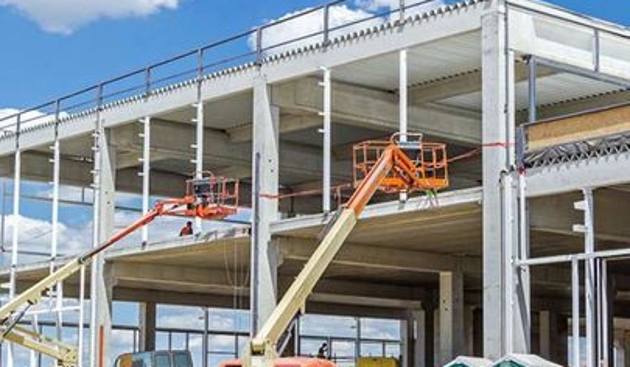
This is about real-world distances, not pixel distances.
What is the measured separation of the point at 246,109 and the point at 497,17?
1404cm

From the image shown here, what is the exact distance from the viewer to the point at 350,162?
50.2 m

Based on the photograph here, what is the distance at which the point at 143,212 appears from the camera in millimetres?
43780

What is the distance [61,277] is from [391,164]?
46.7 ft

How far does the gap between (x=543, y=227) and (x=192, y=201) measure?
12.7m

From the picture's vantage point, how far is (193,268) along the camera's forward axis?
1975 inches

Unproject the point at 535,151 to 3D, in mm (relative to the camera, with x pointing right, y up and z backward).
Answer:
(5248, 763, -30892)

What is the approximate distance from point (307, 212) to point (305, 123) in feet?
43.6

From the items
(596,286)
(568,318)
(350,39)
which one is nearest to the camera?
(596,286)

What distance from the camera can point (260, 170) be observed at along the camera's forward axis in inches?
1542

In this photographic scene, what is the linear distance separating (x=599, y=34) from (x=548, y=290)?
2106 centimetres

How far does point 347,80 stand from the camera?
39.1 metres

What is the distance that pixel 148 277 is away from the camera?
48489mm

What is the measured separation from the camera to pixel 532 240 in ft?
128

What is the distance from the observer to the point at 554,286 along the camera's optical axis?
2003 inches

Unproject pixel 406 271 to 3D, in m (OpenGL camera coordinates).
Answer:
(3.43, -3.29, -48.83)

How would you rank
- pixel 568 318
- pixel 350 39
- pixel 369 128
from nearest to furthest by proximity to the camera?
pixel 350 39, pixel 369 128, pixel 568 318

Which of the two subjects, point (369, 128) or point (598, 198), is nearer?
point (598, 198)

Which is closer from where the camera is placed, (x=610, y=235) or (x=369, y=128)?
(x=610, y=235)

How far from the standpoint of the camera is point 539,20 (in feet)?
108

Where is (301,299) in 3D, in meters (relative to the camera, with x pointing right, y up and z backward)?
(-0.31, -2.58, -29.18)

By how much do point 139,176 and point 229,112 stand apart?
11148 millimetres

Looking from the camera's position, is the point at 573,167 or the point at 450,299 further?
the point at 450,299
